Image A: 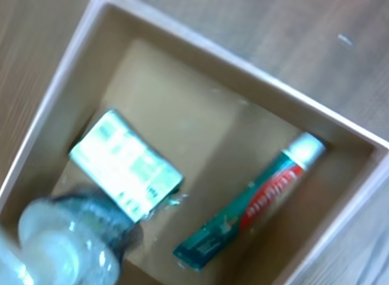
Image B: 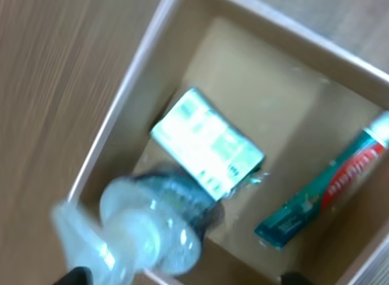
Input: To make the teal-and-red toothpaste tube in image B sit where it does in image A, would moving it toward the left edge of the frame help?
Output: yes
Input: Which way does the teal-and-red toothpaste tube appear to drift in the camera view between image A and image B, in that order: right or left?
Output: right
